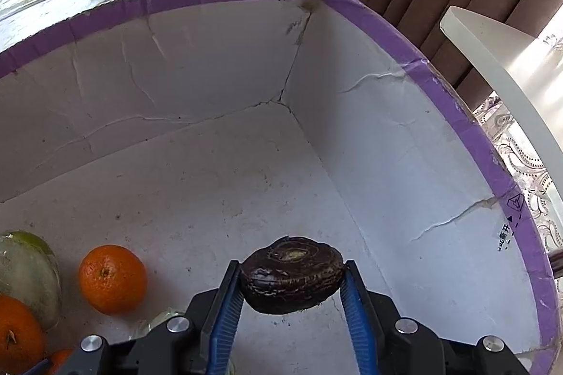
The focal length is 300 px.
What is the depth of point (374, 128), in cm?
17.4
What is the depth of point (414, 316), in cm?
18.5
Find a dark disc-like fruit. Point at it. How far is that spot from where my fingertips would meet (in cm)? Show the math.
Where the fingertips would meet: at (294, 278), depth ≈ 12.9 cm
Dark disc-like fruit: at (293, 274), depth ≈ 10.2 cm
Ahead = object depth − fingertip depth = 10.2 − 12.9 = -2.7 cm
Right of the fingertips ≈ -0.1 cm
Down from the fingertips ≈ -1.0 cm
Distance = √(ahead² + right² + down²) = √((-2.7)² + (-0.1)² + (-1.0)²) = 2.9 cm
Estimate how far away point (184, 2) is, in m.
0.120
